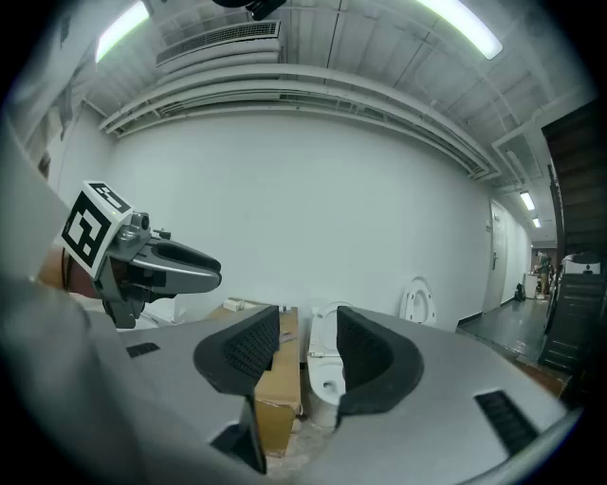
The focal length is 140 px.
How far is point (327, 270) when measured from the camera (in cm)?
118.9

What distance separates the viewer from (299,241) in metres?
1.190

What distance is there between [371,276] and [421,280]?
569mm

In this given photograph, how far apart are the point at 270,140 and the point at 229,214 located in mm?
829

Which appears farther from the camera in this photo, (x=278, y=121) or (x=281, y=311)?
(x=278, y=121)

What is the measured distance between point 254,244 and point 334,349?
1.035 metres

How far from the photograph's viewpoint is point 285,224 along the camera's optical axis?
119.3 centimetres

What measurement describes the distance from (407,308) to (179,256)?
151.8 centimetres

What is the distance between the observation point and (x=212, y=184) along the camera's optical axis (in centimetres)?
117.6

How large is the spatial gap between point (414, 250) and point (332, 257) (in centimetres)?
89.9

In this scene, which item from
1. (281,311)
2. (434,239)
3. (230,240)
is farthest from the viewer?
(434,239)

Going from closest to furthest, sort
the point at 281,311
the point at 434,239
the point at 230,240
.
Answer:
the point at 281,311 < the point at 230,240 < the point at 434,239

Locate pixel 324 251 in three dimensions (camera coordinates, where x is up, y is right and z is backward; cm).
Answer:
(-11.0, 16.9, -119.8)

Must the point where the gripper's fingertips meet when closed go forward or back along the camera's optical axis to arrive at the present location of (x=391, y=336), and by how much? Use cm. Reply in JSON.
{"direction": "back", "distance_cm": 4.8}

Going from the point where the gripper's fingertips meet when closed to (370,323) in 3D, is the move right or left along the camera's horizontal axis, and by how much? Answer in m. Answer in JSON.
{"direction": "right", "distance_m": 0.047}

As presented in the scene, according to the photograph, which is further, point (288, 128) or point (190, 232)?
point (288, 128)

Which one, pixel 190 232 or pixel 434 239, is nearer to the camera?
pixel 190 232

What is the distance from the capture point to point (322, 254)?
3.923ft

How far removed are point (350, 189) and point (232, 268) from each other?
4.131ft

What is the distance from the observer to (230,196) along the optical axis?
46.44 inches

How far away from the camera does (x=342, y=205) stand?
48.66 inches

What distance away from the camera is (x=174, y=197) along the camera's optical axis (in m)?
1.139

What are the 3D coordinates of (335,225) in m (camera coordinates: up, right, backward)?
(0.110, 0.263, -1.219)

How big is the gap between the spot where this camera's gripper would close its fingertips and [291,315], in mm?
1033

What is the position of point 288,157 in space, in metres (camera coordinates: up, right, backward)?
(0.759, -0.150, -1.235)

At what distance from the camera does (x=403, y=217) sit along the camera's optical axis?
1274mm

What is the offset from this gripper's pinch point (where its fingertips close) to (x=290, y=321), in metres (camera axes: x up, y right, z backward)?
(-0.523, -0.091, -0.801)
